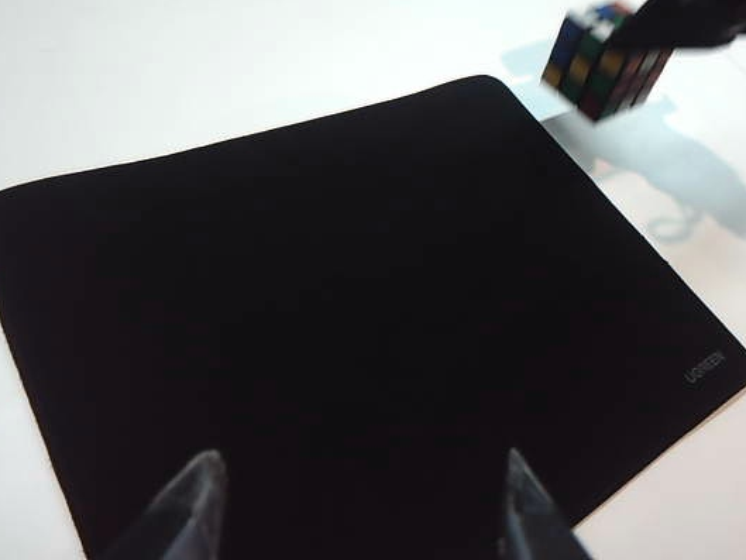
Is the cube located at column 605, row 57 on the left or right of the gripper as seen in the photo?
Right.
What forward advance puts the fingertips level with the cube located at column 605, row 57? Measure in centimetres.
36.1 cm more.
